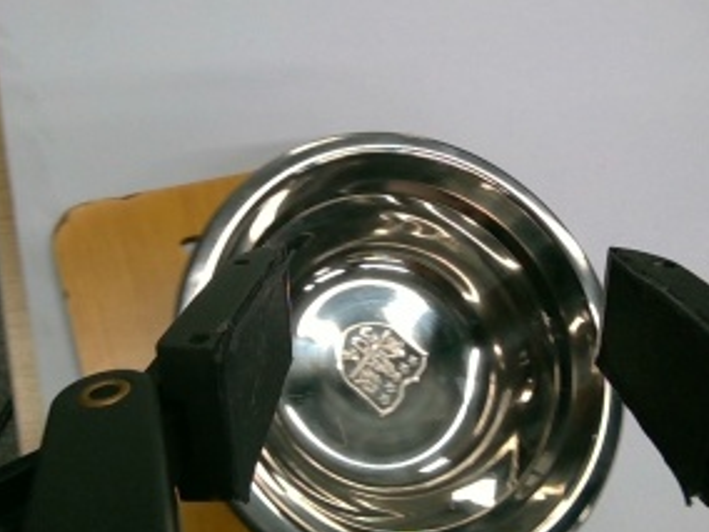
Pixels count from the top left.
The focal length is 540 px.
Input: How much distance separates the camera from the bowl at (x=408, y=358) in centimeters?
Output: Looks like 20.2 cm.
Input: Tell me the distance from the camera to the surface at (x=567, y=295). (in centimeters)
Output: About 18.0 cm.
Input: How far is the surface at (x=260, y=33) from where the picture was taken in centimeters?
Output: Depth: 25.0 cm.
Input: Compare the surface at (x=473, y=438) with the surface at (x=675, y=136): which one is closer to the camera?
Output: The surface at (x=473, y=438), I think.
